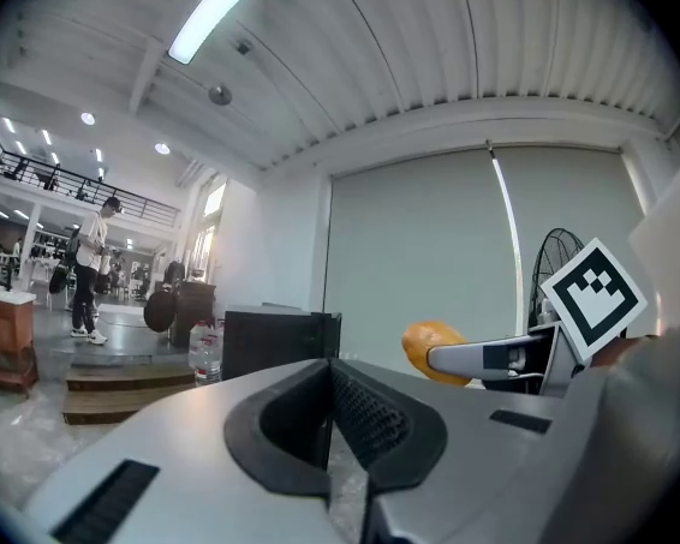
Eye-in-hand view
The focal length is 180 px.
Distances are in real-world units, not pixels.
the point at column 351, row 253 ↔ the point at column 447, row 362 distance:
1.86 meters
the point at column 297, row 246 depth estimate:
2.04 meters
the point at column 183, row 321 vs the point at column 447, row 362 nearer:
the point at column 447, row 362
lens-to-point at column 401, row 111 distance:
1.54 meters
